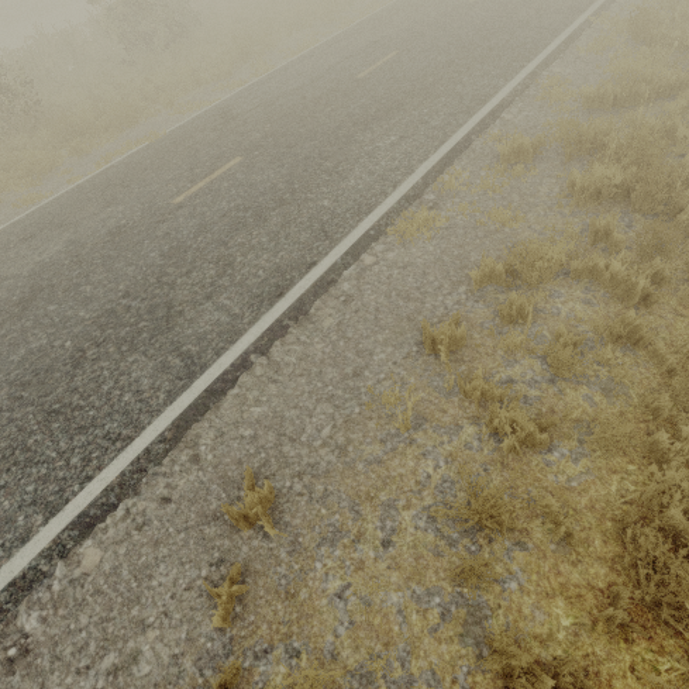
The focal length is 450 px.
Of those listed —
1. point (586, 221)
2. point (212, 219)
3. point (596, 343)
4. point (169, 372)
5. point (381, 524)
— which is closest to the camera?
point (381, 524)

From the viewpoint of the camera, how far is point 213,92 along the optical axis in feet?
43.7

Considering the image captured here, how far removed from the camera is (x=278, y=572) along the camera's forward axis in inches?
143

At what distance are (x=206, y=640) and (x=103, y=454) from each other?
2.15 metres

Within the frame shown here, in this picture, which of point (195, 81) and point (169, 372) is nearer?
point (169, 372)

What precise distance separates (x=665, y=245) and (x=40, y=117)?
16522mm

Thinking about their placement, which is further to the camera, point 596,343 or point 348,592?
point 596,343

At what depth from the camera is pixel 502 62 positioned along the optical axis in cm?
1000

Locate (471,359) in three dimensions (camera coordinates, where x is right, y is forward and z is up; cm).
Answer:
(132, 479, -16)

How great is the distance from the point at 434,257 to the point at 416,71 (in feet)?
22.0

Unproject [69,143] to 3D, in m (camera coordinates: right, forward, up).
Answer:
(-7.03, 11.31, 5.14)

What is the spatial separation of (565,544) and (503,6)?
47.6 ft

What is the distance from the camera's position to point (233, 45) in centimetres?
1529

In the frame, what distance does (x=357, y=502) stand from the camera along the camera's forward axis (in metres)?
3.93

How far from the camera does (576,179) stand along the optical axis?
6.11 m

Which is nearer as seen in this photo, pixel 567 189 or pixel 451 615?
pixel 451 615

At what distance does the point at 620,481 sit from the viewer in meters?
3.79

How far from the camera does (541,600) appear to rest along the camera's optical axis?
330cm

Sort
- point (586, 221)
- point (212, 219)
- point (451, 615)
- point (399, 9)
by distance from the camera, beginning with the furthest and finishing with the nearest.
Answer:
point (399, 9), point (212, 219), point (586, 221), point (451, 615)

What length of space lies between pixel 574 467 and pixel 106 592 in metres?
4.11

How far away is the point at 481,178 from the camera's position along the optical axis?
7.17 meters

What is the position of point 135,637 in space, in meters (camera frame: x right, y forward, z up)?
(-1.64, 3.46, -2.30)

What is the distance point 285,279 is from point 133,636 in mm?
4165
